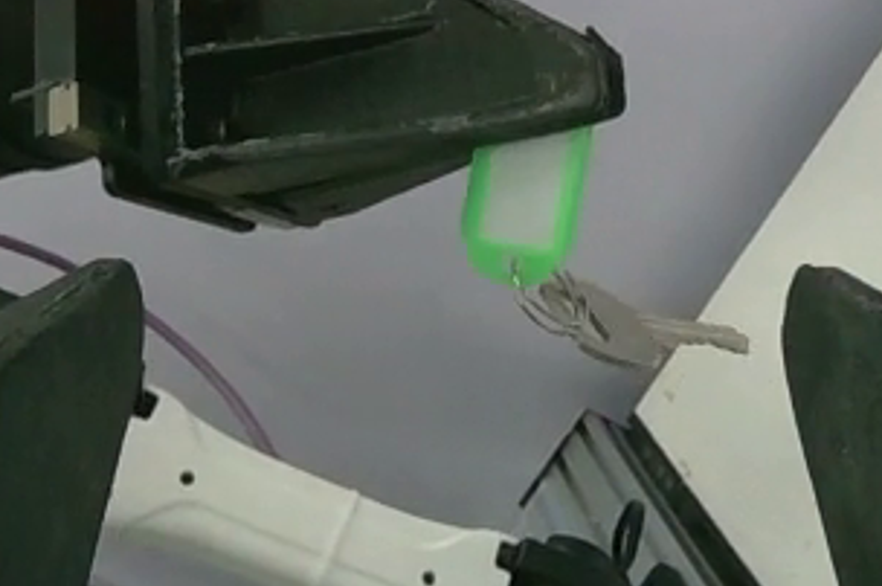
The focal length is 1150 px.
1. Does the green tag have a width larger than 0.4 inches?
yes
2. What depth does the camera see the green tag at? No need to be exact.
~8 inches
